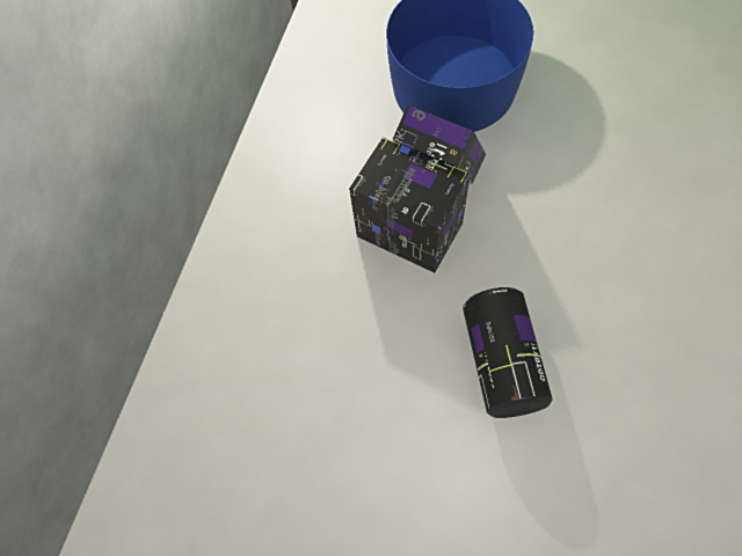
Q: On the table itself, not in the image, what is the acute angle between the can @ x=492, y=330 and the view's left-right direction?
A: 81 degrees
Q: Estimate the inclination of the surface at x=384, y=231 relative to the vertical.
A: 0 degrees
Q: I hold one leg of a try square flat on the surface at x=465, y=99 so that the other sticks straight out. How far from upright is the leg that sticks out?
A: 88 degrees
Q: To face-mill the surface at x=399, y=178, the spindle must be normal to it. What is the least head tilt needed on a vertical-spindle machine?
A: 0 degrees
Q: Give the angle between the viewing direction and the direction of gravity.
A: 25 degrees
